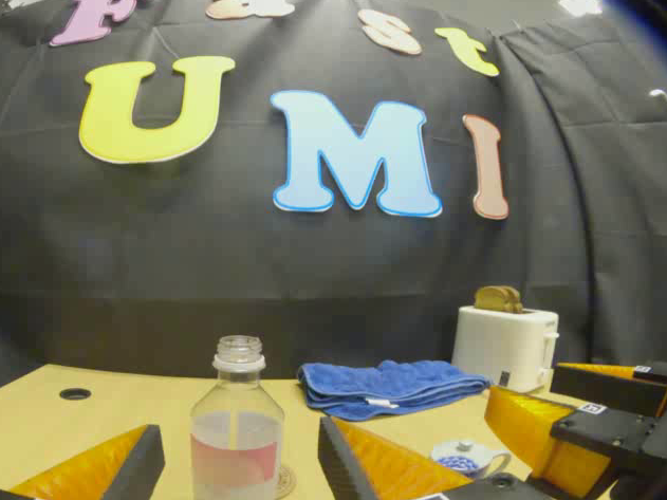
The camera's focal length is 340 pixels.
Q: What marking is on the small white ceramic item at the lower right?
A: A blue pattern
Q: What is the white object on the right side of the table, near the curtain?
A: A toaster
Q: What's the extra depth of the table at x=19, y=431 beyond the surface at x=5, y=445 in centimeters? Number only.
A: 4.2
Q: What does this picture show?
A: A light wooden table with a clear bottle, a folded blue cloth, a toaster holding bread and a small blue and white dish, in front of a black curtain with colourful letters on it.
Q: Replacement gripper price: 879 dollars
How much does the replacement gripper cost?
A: 879 dollars
